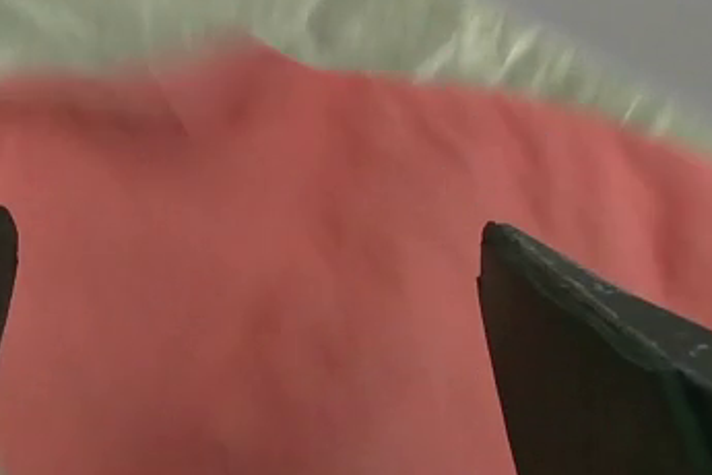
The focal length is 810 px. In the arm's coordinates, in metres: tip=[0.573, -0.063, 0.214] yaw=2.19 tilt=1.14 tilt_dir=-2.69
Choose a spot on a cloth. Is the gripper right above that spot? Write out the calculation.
Cloth: pixel (246, 430)
Spot straight below the gripper: (106, 284)
Offset right in the image ≈ 0.058 m
Offset up in the image ≈ -0.055 m
Image right, in the arm's axes = (cos(yaw), sin(yaw)) = (cos(2.19), sin(2.19)) = (-0.580, 0.814)
Image up, in the arm's axes = (-sin(yaw), cos(yaw)) = (-0.814, -0.580)
Move = offset right × image right + offset up × image up = 0.058 × (-0.580, 0.814) + (-0.055) × (-0.814, -0.580) = (0.011, 0.079) m
Target = tip + move = (0.573, -0.063) + (0.011, 0.079) = (0.584, 0.016) m
Length of the move = √(0.011² + 0.079²) = 0.080 m
Lined up (within 0.02 m)? 0.080 ≥ 0.02, so no
